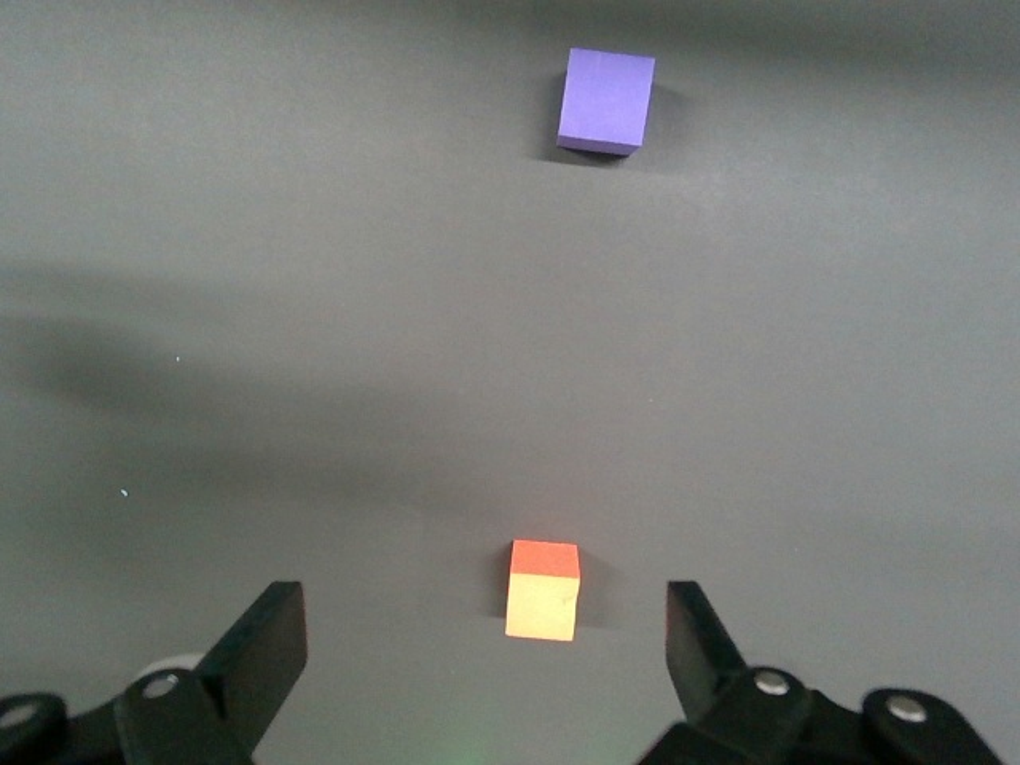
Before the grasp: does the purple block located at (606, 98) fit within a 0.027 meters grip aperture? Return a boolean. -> false
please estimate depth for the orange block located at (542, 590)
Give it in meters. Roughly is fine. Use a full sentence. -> Relative to the camera, the orange block located at (542, 590) sits at a depth of 0.53 meters.
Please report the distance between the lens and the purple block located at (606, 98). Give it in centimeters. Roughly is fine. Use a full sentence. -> The range from the camera to the purple block located at (606, 98) is 44 centimeters.
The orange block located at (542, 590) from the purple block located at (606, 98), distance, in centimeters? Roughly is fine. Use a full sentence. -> The distance separating the orange block located at (542, 590) and the purple block located at (606, 98) is roughly 40 centimeters.
